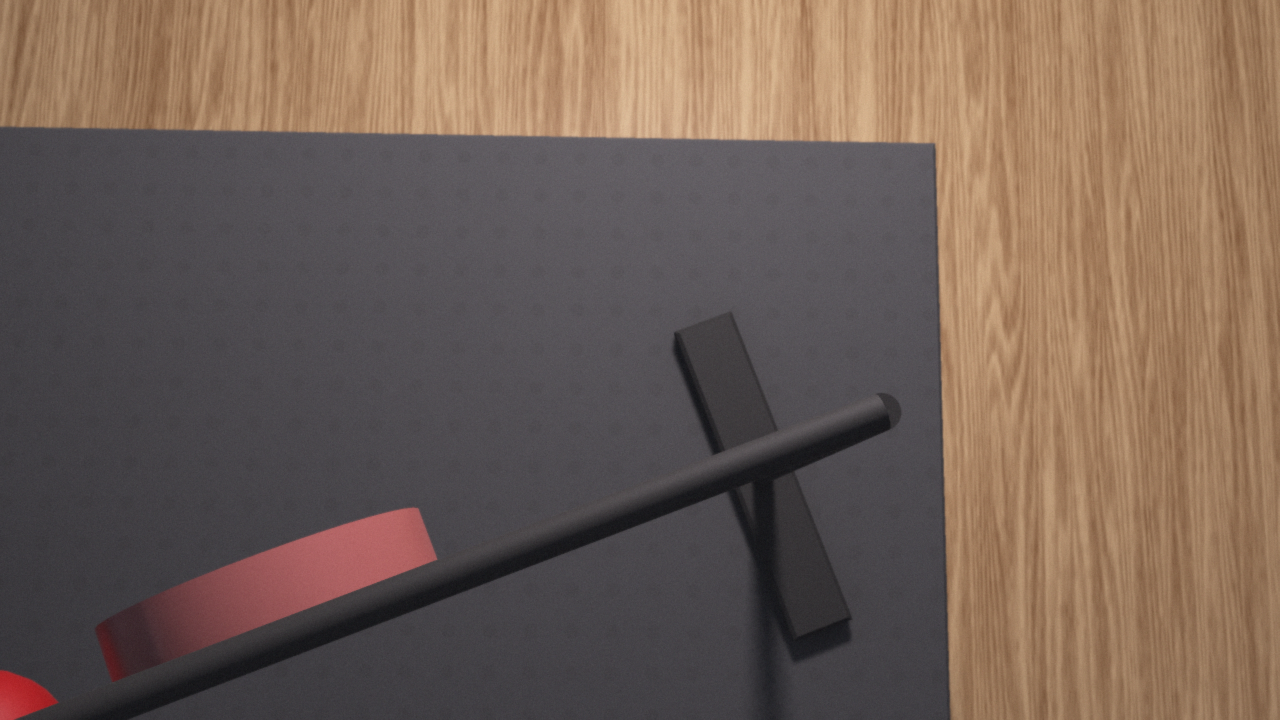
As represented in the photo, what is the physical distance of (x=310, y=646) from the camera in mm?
323

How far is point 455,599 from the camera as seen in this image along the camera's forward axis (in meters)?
0.604

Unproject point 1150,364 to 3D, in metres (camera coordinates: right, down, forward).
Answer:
(0.514, 0.005, 1.259)

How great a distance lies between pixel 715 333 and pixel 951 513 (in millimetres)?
693

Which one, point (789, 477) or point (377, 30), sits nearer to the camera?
point (789, 477)

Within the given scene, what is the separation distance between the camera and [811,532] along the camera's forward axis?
60.1cm

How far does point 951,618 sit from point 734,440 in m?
0.695

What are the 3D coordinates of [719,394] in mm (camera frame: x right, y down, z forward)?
(39, 17, 610)

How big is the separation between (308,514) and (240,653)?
295 millimetres

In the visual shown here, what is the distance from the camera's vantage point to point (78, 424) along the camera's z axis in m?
0.613

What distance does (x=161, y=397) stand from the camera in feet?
2.021

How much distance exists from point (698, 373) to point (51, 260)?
1.075 ft

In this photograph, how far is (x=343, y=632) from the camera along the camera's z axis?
323mm

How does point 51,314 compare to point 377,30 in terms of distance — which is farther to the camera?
point 377,30

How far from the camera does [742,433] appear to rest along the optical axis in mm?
608

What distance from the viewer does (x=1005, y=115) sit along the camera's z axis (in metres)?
1.295

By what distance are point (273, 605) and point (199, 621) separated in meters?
0.020

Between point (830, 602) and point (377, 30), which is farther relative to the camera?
point (377, 30)

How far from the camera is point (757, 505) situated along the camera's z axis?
1.977 ft

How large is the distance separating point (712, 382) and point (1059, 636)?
29.77 inches

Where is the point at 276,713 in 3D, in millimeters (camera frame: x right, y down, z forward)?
(-173, 168, 595)
